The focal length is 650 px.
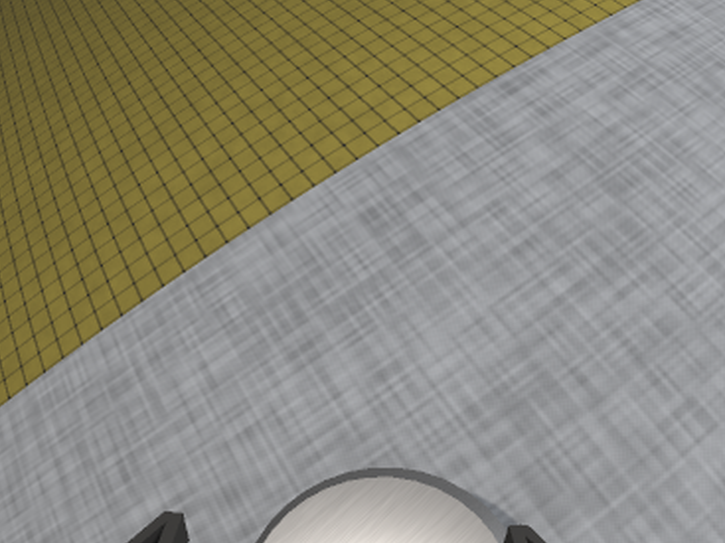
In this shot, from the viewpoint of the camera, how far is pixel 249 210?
138.3 cm

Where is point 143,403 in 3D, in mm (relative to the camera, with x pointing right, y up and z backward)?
(-90, -53, -251)

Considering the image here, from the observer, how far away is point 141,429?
24.5cm

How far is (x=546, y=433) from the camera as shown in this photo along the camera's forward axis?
0.209 metres

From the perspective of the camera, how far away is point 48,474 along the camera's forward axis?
0.244m

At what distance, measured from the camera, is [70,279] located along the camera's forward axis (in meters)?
1.412

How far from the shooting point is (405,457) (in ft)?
0.708

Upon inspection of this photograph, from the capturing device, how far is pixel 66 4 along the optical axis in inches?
88.05

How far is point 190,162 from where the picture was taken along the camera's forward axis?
1.515 metres

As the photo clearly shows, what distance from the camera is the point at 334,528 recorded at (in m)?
0.173

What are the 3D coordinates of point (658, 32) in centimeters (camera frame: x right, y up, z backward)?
(15.3, 12.7, -30.1)
